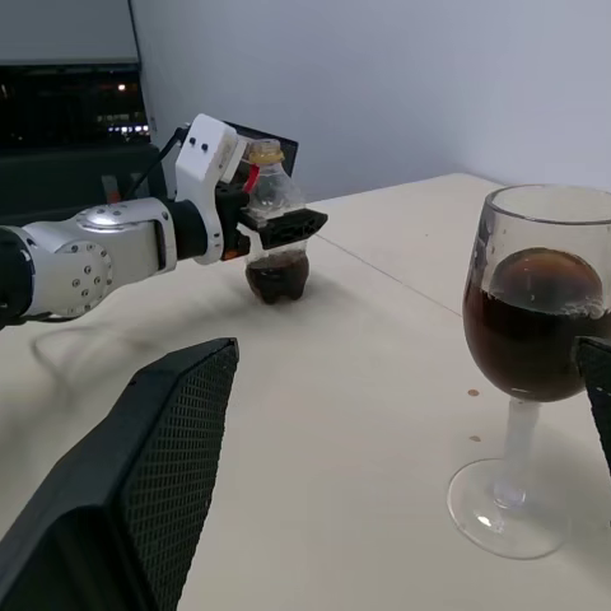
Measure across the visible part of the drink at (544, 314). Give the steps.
Physical span ~ 6.8 cm
Opposite edges: (484, 375), (591, 269)
Span in the image = sqrt((591 - 484)**2 + (375 - 269)**2) = 151 px
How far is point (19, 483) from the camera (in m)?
0.31
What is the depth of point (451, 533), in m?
0.28
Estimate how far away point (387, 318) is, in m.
0.48
